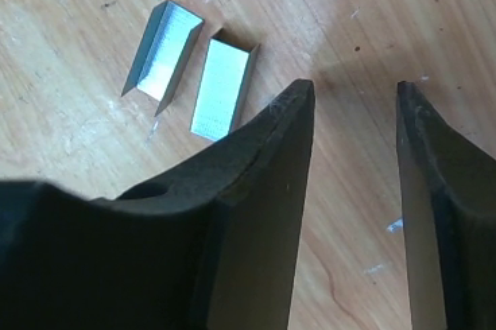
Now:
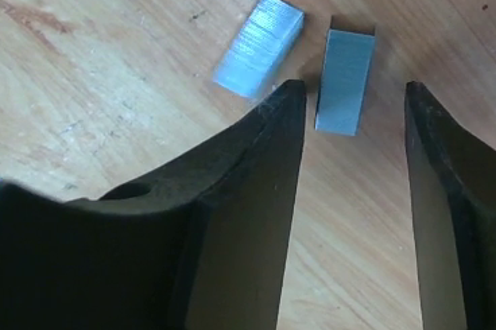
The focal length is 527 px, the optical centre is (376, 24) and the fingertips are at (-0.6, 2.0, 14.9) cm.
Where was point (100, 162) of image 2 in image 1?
[7, 123]
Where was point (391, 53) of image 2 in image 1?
[269, 73]
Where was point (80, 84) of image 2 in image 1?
[2, 46]
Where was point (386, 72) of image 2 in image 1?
[263, 89]
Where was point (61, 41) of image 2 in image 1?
out of view
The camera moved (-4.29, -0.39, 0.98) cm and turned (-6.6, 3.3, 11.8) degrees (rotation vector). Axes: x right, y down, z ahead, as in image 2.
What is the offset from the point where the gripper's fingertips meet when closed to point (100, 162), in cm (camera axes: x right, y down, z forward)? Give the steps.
Same point in image 1: (7, 123)
Lens distortion: small
Without the rotation = (7, 123) rotated by (6.6, -3.3, -11.8) degrees = (-8, 142)
Shift in x = -8 - 100 = -108 px
Pixels from centre = -8 - 376 = -384 px
Depth = (focal length * move right - pixels from centre * move ahead) / shift = (527 * (-4.29) - (-384) * 0.98) / (-108) = (-2260.83 - (-376.32)) / (-108) = -1884.51 / (-108) = 17.4 cm
Right of the camera = (x - centre x) * depth / focal length = (100 - 376) * 17.4 / 527 = -9.1 cm
Down from the camera = (y - centre y) * depth / focal length = (162 - 24) * 17.4 / 527 = 4.6 cm
Offset = (right, down, depth) - fingertips = (-9.1, 4.6, 17.4) - (-0.6, 2.0, 14.9) = (-8.5, 2.6, 2.5) cm
If I closed now, would that point be between the fingertips? no
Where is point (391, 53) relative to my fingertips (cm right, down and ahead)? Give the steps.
Same point in image 1: (269, 73)
Lens distortion: small
Without the rotation = (269, 73) rotated by (6.6, -3.3, -11.8) degrees = (244, 37)
Shift in x = 244 - 391 = -147 px
Pixels from centre = 244 - 376 = -132 px
Depth = (focal length * move right - pixels from centre * move ahead) / shift = (527 * (-4.29) - (-132) * 0.98) / (-147) = (-2260.83 - (-129.36)) / (-147) = -2131.47 / (-147) = 14.5 cm
Right of the camera = (x - centre x) * depth / focal length = (391 - 376) * 14.5 / 527 = 0.4 cm
Down from the camera = (y - centre y) * depth / focal length = (53 - 24) * 14.5 / 527 = 0.8 cm
Offset = (right, down, depth) - fingertips = (0.4, 0.8, 14.5) - (-0.6, 2.0, 14.9) = (1.0, -1.2, -0.4) cm
If I closed now, would that point be between the fingertips? maybe
